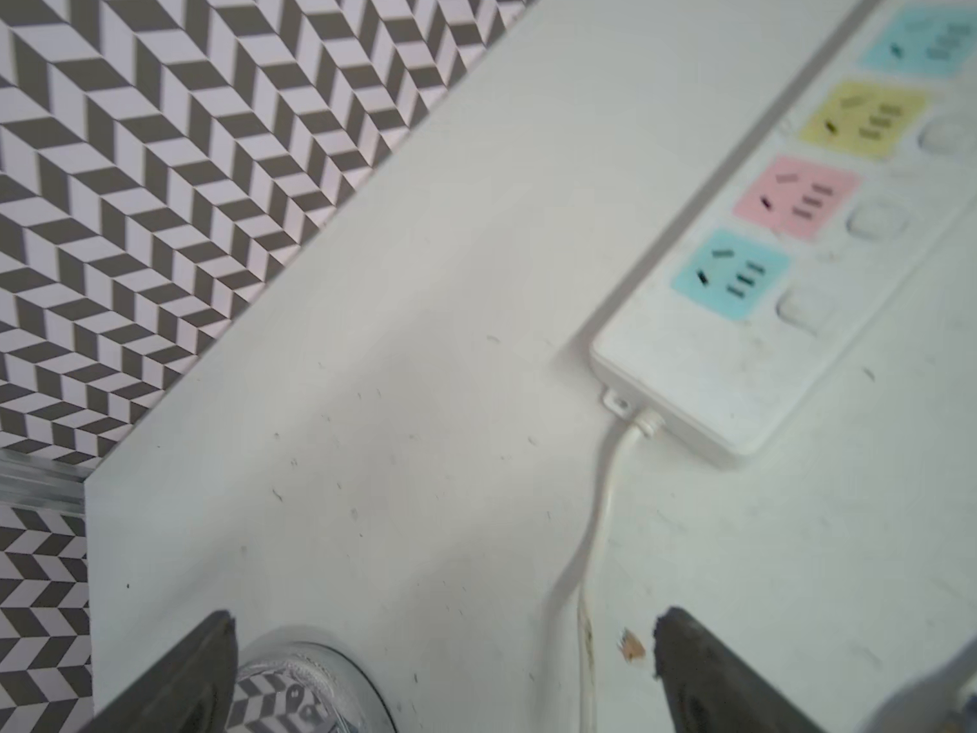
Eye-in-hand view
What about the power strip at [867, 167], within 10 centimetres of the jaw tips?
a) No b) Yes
a)
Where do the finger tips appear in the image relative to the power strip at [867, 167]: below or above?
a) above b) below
b)
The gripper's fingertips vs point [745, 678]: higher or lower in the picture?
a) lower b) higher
b)
